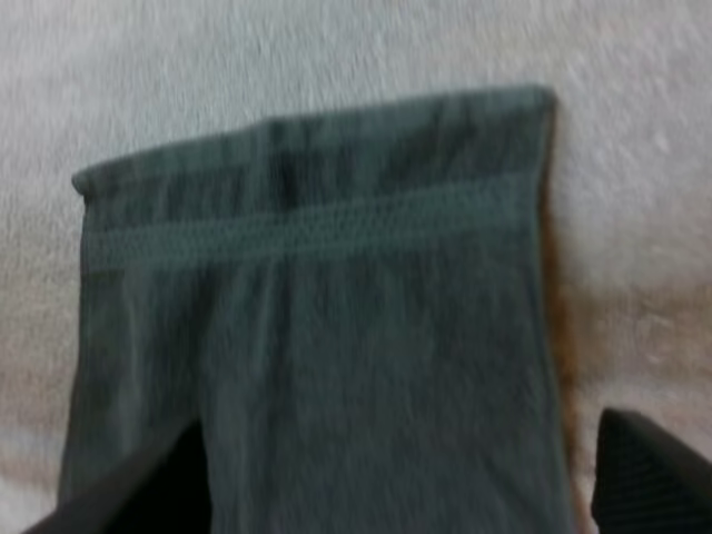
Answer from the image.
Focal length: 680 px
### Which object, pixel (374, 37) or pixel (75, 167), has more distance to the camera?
pixel (75, 167)

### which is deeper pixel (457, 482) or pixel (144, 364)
pixel (144, 364)

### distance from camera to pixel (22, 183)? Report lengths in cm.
41.5 cm

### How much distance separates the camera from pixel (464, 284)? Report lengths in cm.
28.4 cm

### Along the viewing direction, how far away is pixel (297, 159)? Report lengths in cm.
32.6 cm

